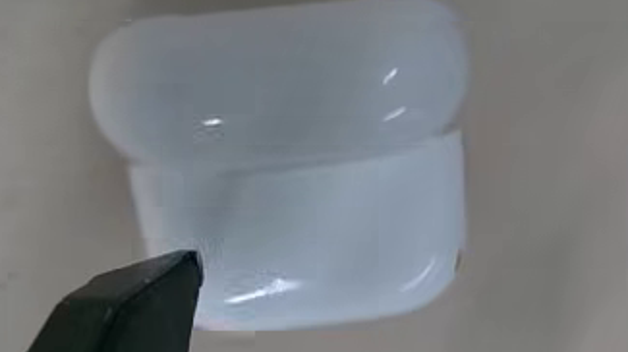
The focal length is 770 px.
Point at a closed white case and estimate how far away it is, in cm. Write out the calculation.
Position in the image: (283, 171)
Edges: (133, 182), (461, 149)
Apparent size = √((461 - 133)² + (182 - 149)²) = 330 px
Actual size ≈ 4.6 cm
Depth = focal length × actual size / apparent size = 770 × 4.6 / 330 = 10.7 cm
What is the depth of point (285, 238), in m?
0.103
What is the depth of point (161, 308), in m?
0.085
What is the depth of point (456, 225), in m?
0.109
